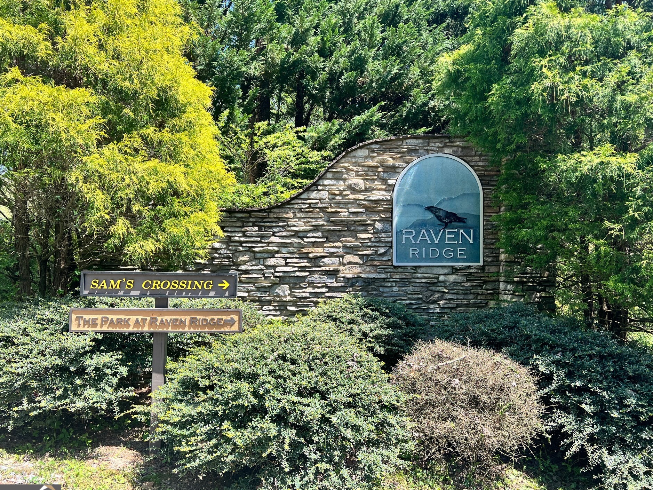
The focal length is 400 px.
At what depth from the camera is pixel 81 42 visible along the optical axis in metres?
4.19

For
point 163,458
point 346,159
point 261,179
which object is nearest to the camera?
point 163,458

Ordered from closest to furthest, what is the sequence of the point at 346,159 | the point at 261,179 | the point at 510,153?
the point at 510,153 < the point at 346,159 < the point at 261,179

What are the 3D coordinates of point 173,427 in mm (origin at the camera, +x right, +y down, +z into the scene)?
(-1144, 1370, 3019)

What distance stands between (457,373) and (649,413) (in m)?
1.48

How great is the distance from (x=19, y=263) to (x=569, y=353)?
6174 mm

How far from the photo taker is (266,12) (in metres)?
8.54

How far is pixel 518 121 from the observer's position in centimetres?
469

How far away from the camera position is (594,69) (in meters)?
4.28

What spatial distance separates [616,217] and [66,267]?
6.36m

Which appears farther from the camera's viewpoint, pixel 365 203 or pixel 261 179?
pixel 261 179

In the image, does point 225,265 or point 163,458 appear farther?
point 225,265

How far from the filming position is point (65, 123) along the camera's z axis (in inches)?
152

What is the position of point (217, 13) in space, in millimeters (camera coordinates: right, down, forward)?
(-2246, -4803, 8401)

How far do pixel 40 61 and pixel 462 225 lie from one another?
5.54m

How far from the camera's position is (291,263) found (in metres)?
5.96

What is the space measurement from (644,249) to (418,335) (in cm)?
247

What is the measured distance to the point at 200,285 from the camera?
3.48 m

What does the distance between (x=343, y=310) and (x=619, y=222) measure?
10.1ft

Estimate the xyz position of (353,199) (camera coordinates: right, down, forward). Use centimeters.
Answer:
(41, -67, 598)

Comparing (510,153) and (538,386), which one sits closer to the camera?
(538,386)

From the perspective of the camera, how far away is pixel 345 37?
951 centimetres

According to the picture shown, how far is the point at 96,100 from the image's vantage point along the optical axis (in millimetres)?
4187
